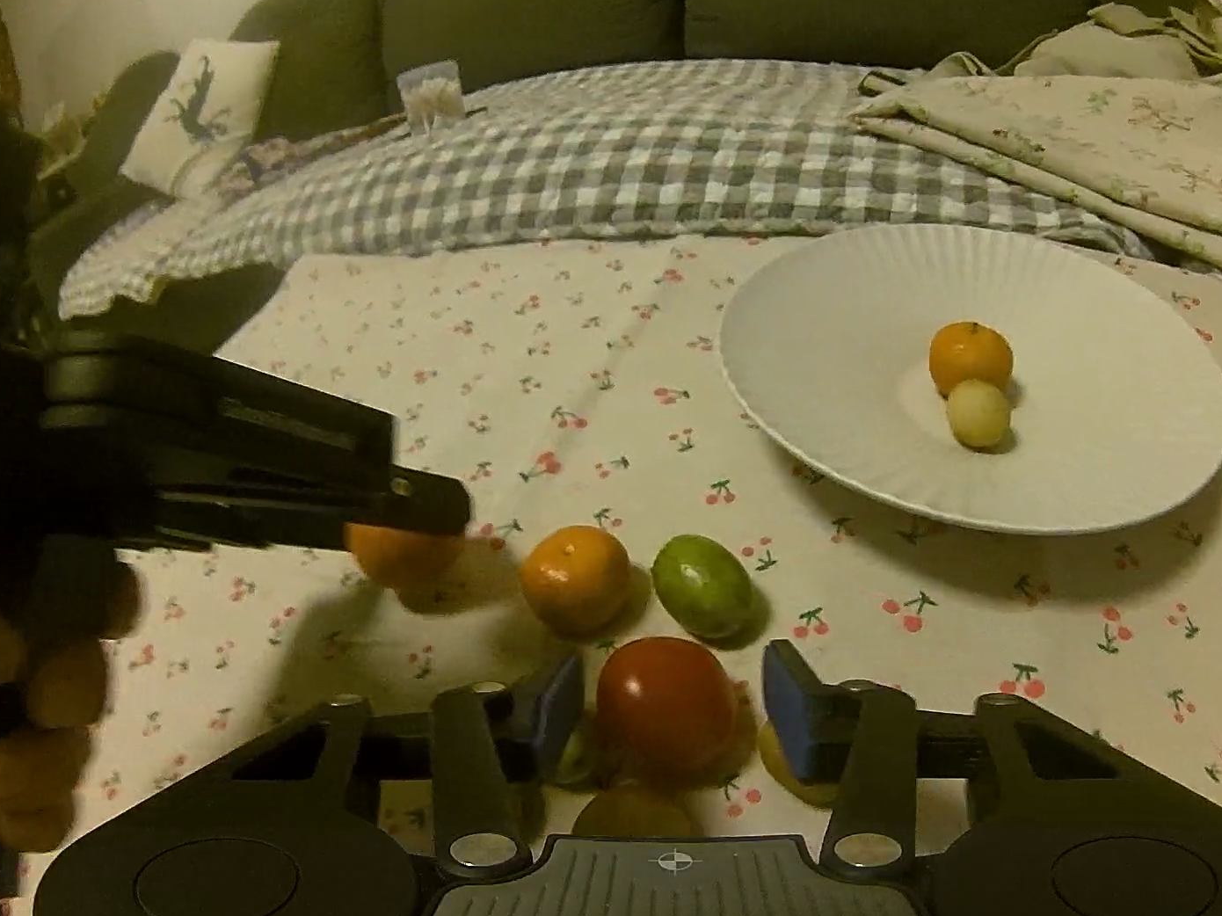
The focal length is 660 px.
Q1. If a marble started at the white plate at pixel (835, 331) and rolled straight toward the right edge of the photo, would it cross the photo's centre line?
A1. no

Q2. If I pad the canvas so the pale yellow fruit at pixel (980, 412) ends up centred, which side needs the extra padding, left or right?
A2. right

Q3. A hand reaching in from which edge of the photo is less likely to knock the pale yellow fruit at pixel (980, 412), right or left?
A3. left

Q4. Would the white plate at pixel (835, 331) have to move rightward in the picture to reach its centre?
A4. no

